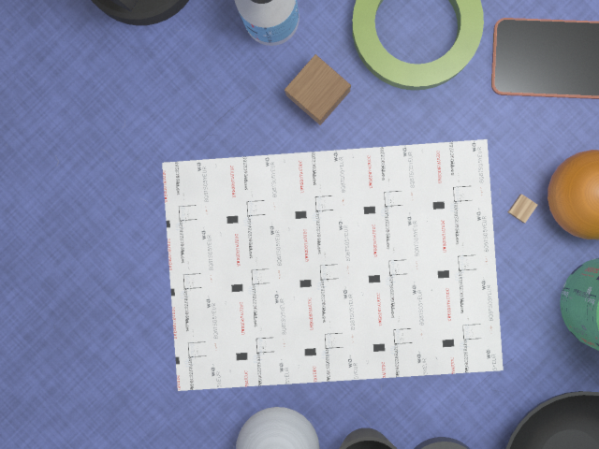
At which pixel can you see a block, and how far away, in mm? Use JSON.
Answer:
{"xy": [522, 208], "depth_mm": 849}

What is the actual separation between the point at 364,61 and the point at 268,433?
0.337 m

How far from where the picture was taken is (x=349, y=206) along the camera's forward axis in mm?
863

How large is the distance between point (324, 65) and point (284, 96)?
60 millimetres

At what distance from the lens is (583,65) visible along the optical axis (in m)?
0.848

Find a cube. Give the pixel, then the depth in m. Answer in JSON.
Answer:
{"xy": [317, 89], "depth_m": 0.824}

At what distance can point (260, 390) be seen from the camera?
86.7 cm

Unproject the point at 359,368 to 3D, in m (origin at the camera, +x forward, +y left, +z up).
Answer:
(0.863, -0.055, -0.131)

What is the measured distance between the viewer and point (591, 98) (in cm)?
85.3

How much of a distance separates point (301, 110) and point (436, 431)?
1.039ft

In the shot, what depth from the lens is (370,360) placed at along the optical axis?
863 mm

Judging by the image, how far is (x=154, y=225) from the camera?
0.870 m

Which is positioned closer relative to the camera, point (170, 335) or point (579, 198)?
point (579, 198)

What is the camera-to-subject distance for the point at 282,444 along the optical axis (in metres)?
0.795

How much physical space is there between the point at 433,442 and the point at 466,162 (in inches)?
9.98

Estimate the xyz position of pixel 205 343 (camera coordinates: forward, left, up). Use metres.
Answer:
(0.868, 0.086, -0.109)

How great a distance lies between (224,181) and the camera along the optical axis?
2.846 feet

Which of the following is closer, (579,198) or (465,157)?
(579,198)

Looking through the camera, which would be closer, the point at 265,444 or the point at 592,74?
the point at 265,444
